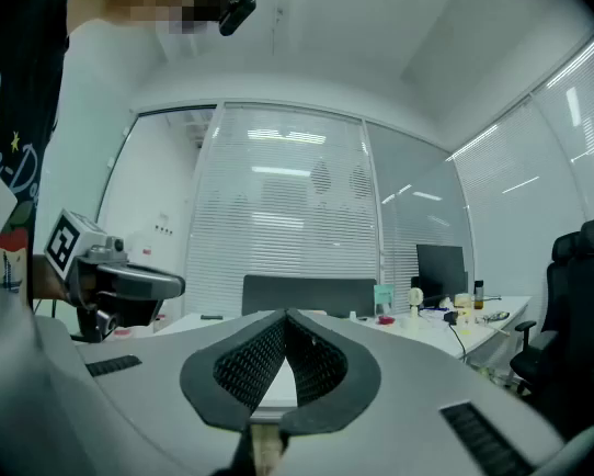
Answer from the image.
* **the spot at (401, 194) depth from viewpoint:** 1.23 m
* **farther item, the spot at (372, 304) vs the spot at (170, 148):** The spot at (170, 148)
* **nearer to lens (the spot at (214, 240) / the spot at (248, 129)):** The spot at (214, 240)
